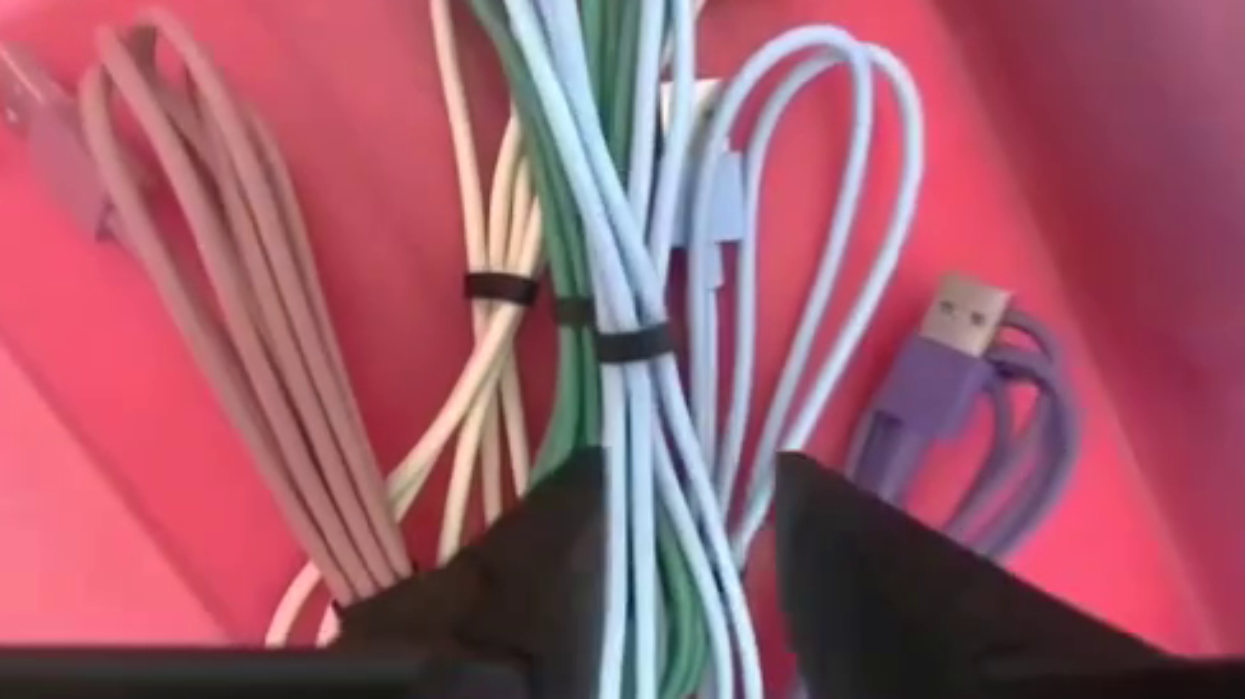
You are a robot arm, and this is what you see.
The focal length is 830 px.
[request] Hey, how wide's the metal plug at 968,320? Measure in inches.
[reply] 0.5 inches.
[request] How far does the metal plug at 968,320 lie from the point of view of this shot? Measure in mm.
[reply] 145 millimetres.
